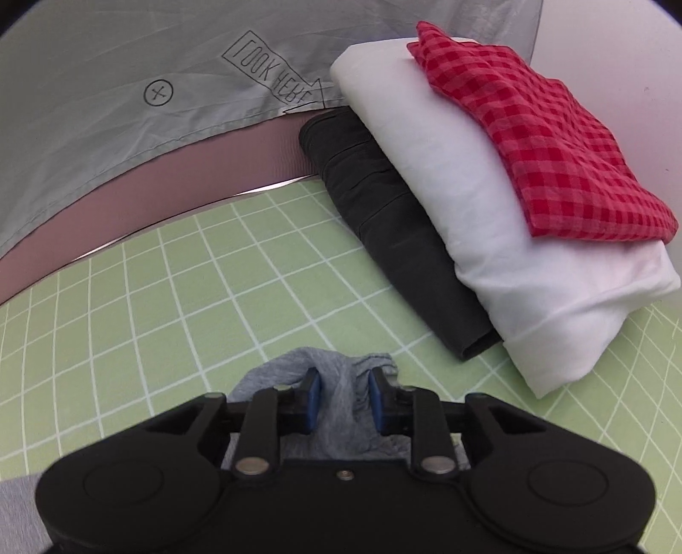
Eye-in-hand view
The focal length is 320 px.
depth of pixel (183, 354)
(A) 42 cm (B) 11 cm (C) 18 cm (D) 27 cm

C

If you measured from the camera, would pixel (501, 141) or pixel (233, 106) be closer?
(A) pixel (501, 141) (B) pixel (233, 106)

A

is pixel (172, 131) closer than 60 cm to the camera
(A) No (B) Yes

B

is pixel (306, 90) closer than 64 cm to the camera
(A) No (B) Yes

B

So how far away from us is pixel (460, 332) in this picture?
(A) 18 cm (B) 34 cm

A

how about pixel (248, 68), is it farther than 13 cm from the camera
(A) Yes (B) No

A

